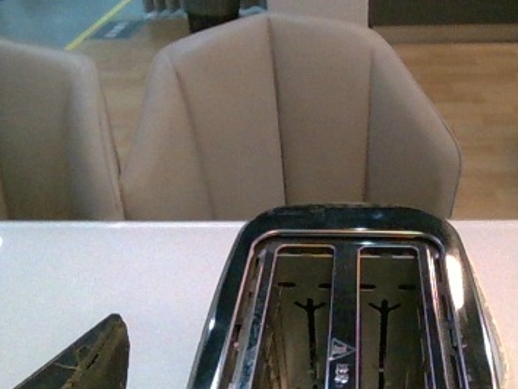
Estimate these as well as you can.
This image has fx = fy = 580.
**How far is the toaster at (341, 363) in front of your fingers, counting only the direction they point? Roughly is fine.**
14 cm

